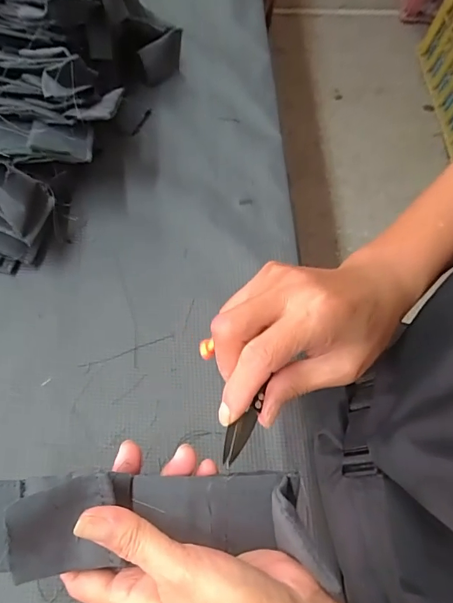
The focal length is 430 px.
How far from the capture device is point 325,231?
1558 mm

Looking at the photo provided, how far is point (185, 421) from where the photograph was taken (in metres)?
0.337

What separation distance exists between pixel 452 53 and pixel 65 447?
189.6 cm

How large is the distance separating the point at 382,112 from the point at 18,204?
1.658 m

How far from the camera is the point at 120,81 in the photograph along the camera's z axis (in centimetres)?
47.0

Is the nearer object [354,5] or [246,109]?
[246,109]

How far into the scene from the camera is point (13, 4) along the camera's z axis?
384mm

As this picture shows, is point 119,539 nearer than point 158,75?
Yes

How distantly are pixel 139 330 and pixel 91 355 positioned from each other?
4.6cm

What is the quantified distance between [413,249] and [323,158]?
4.533ft

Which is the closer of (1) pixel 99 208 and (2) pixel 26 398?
(2) pixel 26 398

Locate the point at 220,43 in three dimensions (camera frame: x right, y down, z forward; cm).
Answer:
(-1.5, -29.5, 56.9)

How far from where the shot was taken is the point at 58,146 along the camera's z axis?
1.191 ft

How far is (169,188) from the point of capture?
45.3 centimetres

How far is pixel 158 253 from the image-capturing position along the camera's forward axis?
0.404 metres

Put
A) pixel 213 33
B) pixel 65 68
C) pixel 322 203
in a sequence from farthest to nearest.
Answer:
pixel 322 203, pixel 213 33, pixel 65 68

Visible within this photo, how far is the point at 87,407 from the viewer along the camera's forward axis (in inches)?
12.87

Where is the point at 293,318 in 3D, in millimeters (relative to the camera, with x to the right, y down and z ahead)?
(30, 10, 213)

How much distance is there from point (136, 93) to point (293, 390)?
0.390 m

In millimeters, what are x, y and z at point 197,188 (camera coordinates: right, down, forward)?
(-33, -108, 457)

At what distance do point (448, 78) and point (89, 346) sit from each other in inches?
71.03

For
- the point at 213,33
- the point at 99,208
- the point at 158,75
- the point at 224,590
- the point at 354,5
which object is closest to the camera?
the point at 224,590

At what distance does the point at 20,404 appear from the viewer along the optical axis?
12.51 inches
